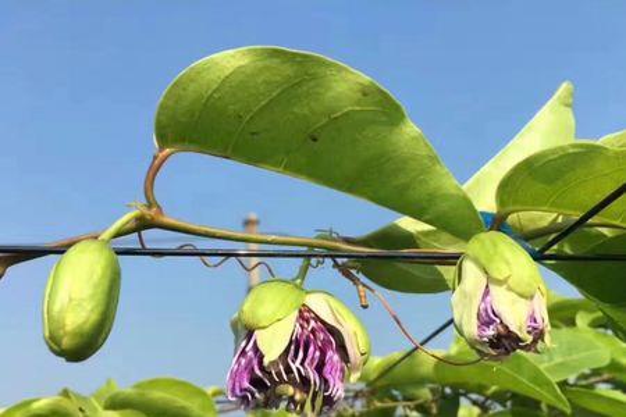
(1) Could you tell me the width of the drooping flower at pixel (500, 296) (inches)?
Solution: 1.6 inches
(2) Please work out how wide the young passion fruit at pixel (81, 300) is. Answer in inches.
Solution: 1.2 inches
(3) please estimate depth for the young passion fruit at pixel (81, 300)
Answer in inches.
Solution: 25.0 inches
(4) What does the young passion fruit at pixel (81, 300) measure lengthwise (inches)?
Solution: 2.1 inches
